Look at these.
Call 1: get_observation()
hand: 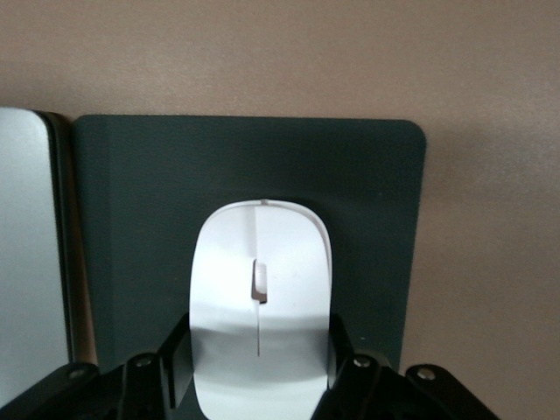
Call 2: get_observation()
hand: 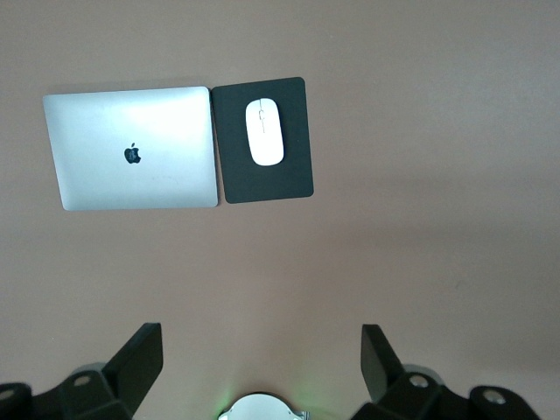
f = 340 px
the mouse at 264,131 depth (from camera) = 23.1 inches
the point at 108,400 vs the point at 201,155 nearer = The point at 108,400
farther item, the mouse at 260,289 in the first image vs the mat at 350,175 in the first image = The mat
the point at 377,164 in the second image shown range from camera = 23.7 inches
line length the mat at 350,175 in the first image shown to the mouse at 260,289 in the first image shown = 2.5 inches
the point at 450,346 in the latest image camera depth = 26.6 inches
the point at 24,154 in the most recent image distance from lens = 24.7 inches
